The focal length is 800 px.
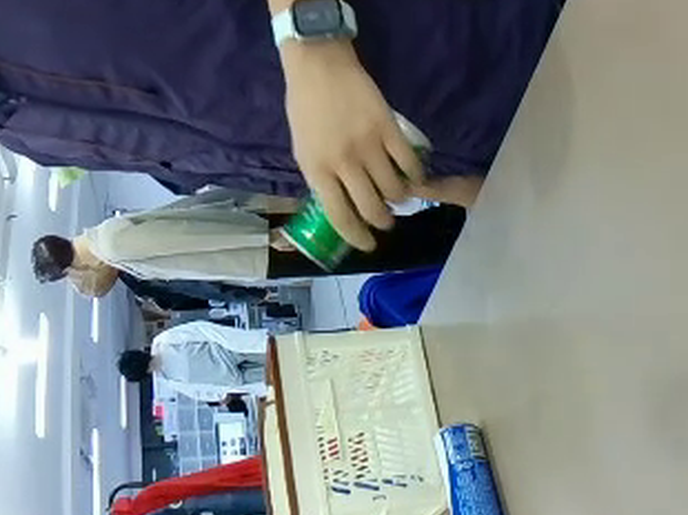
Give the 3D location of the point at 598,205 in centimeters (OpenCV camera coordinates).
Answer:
(19.1, -4.1, 58.1)

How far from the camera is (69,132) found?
0.788 m

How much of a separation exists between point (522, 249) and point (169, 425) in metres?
6.949

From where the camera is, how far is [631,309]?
0.542 meters

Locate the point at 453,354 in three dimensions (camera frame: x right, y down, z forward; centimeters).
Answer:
(13.1, 11.5, 94.4)

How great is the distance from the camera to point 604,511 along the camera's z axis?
0.584 meters

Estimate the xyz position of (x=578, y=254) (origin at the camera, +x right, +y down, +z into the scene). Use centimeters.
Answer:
(18.7, -0.4, 62.0)

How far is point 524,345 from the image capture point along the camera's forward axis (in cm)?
73.0

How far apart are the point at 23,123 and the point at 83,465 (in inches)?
228.59

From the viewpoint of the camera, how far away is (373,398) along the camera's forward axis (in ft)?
3.321

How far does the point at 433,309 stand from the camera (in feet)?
3.301

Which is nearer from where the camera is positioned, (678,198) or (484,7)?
(678,198)

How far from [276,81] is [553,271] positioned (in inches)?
12.18

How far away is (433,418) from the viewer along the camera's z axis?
1.008m

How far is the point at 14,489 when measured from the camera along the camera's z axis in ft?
17.251

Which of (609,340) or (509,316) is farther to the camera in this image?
(509,316)

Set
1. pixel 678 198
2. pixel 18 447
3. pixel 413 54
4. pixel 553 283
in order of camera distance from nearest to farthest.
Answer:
1. pixel 678 198
2. pixel 553 283
3. pixel 413 54
4. pixel 18 447

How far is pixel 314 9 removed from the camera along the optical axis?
0.612 m

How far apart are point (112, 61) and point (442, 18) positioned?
1.022ft

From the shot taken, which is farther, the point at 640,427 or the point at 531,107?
the point at 531,107

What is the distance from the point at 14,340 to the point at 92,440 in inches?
48.43

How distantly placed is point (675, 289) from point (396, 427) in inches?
22.26

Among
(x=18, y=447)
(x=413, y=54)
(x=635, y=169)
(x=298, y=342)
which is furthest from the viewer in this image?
(x=18, y=447)
